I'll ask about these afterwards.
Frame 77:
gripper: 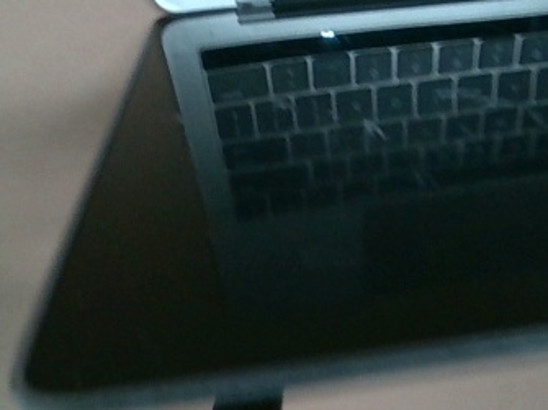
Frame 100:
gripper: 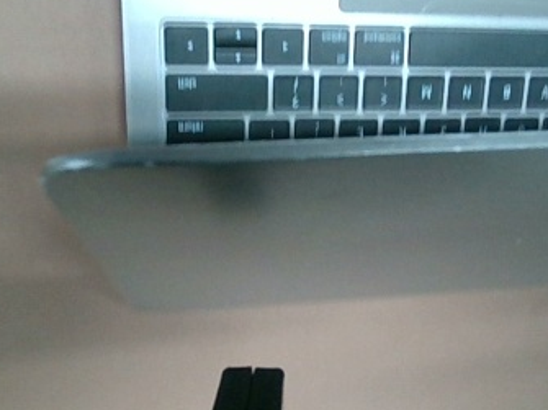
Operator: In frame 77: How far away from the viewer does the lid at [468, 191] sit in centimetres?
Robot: 12.3
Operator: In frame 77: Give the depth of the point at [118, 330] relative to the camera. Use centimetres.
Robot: 9.4
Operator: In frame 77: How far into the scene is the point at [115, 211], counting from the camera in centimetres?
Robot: 12.5
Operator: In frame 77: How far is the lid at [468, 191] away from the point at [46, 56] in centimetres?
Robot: 20.4
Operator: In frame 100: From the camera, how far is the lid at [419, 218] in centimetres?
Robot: 25.8
